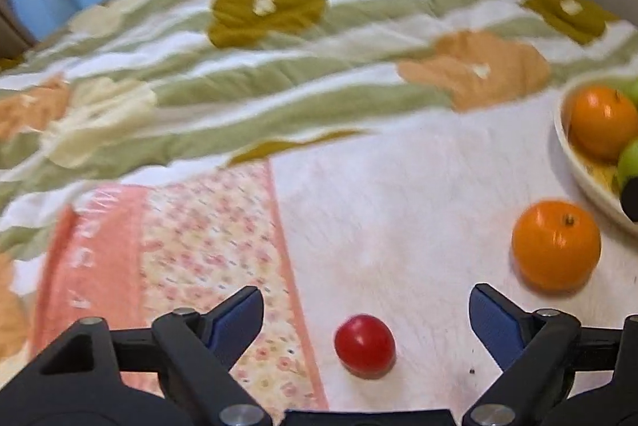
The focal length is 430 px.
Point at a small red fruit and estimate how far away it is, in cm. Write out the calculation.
Pixel: (365, 345)
Opposite edges: (345, 368), (387, 326)
Size in the image = √((387 - 345)² + (368 - 326)²) = 59 px
True size ≈ 3.2 cm
Depth = focal length × true size / size in the image = 430 × 3.2 / 59 = 23.3 cm
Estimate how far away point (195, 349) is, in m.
0.083
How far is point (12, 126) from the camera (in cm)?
63.6
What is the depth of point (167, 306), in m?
0.251
